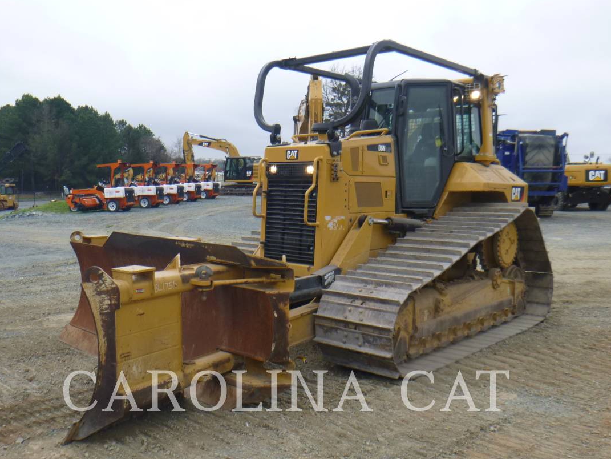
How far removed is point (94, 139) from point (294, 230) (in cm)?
4020

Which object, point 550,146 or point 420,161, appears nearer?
point 420,161

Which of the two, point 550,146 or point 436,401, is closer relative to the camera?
point 436,401

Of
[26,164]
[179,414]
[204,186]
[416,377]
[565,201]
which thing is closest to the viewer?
[179,414]

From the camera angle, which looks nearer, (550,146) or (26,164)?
(550,146)

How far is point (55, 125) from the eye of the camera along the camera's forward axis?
4062cm

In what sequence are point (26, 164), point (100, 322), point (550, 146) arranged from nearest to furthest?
point (100, 322)
point (550, 146)
point (26, 164)

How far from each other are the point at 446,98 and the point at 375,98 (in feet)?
2.46

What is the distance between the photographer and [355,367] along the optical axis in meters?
4.67

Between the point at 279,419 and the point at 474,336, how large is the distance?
2986 millimetres

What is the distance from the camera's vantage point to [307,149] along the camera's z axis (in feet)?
17.4

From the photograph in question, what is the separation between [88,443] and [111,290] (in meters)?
0.96

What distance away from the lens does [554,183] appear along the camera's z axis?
68.6ft

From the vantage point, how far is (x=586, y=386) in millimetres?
4704

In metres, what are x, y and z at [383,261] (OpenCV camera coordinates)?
(0.71, 0.29, 5.24)

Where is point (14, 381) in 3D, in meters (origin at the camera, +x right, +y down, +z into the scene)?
(-2.28, 1.19, 4.30)

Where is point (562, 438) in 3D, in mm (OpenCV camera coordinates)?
(1647, 1343, 3744)

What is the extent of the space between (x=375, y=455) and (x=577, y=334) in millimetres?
3770

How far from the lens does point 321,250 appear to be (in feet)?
17.2

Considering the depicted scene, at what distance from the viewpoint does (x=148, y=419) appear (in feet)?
12.3

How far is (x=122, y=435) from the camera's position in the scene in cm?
347

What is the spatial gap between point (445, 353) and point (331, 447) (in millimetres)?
2260

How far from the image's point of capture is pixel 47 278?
874 centimetres
